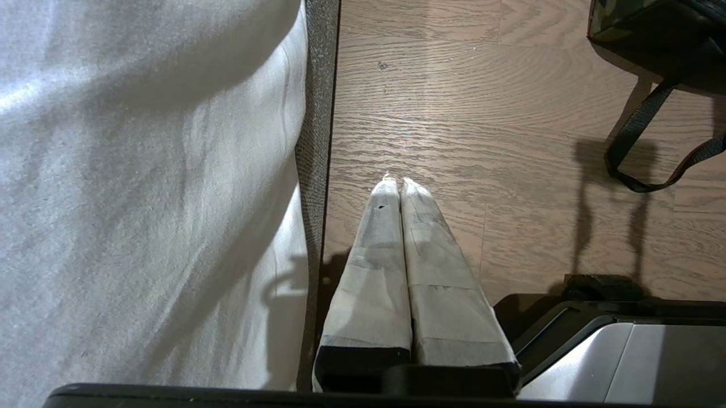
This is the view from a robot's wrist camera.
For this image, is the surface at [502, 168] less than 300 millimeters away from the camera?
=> no
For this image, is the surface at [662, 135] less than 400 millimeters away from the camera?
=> no
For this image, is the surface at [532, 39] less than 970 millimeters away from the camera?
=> yes
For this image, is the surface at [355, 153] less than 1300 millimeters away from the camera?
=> yes
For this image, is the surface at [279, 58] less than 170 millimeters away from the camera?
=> no
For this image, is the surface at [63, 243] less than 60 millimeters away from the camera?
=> no
